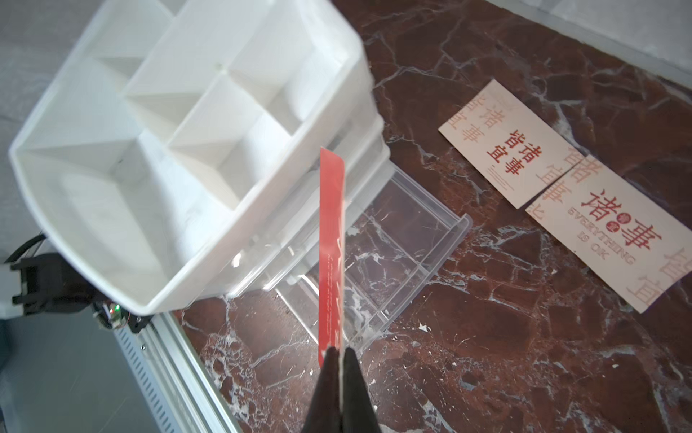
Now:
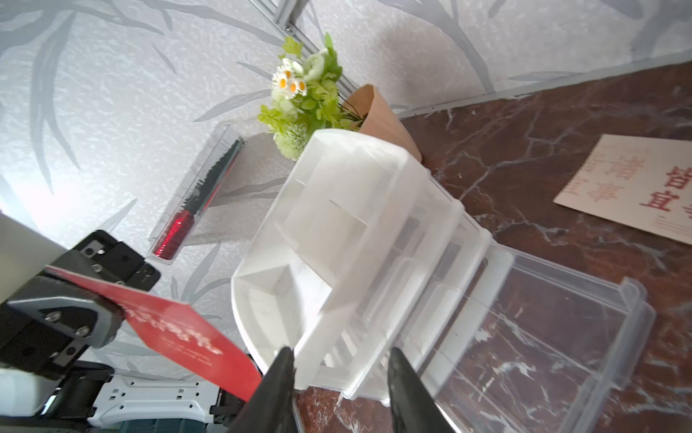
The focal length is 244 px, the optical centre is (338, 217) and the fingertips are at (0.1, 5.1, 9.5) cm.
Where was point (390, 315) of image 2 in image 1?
[286, 228]
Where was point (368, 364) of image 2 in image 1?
[258, 269]
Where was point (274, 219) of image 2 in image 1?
[100, 61]
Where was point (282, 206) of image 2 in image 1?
[120, 38]
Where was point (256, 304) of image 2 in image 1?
[83, 202]
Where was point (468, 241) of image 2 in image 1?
[370, 157]
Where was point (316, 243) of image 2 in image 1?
[200, 137]
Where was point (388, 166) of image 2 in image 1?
[325, 48]
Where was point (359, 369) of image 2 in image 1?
[248, 273]
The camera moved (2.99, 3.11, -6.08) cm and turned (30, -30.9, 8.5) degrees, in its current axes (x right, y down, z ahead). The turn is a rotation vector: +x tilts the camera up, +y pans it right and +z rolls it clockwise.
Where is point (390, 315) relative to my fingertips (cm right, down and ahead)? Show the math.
Match in image 1: (286, 228)
Lens distortion: small, but non-square pixels can throw off triangulation
Estimated depth: about 25.8 cm
Right of the camera: about 5.5 cm
Down from the camera: about 9.7 cm
From the fingertips = (right, down, depth) - fingertips = (5.5, 9.7, 25.8) - (0.1, 5.1, 9.5) = (5.4, 4.6, 16.3) cm
Between the fingers? no
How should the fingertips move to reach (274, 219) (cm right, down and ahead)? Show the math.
Match in image 1: (100, 61)
Lens distortion: small, but non-square pixels can throw off triangulation
Estimated depth: about 33.9 cm
Right of the camera = (x - centre x) * depth / focal length = (274 - 338) * 33.9 / 244 = -8.9 cm
Down from the camera = (y - centre y) * depth / focal length = (219 - 217) * 33.9 / 244 = 0.3 cm
From the fingertips = (right, down, depth) - fingertips = (-8.9, 0.3, 33.9) - (0.1, 5.1, 9.5) = (-9.0, -4.8, 24.4) cm
Between the fingers? no
